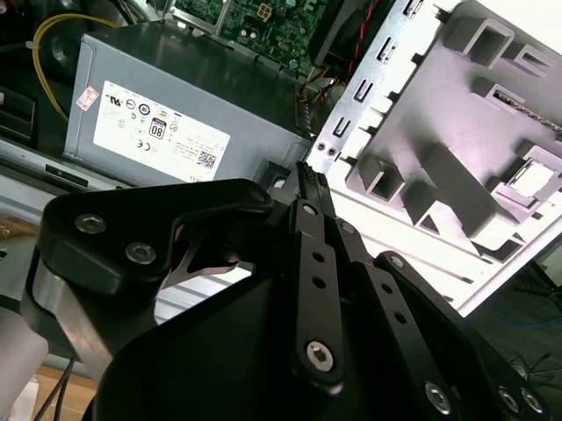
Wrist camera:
Give the depth of the spot at [530, 222] relative to the camera.
Answer:
Approximately 0.420 m
Now determine: the spot at [524, 170] or the spot at [176, 230], which is farther from the camera?
Answer:
The spot at [524, 170]
Which is closer: the spot at [128, 251], the spot at [487, 324]?
Answer:
The spot at [128, 251]
depth of the spot at [454, 222]
Answer:
Approximately 0.417 m
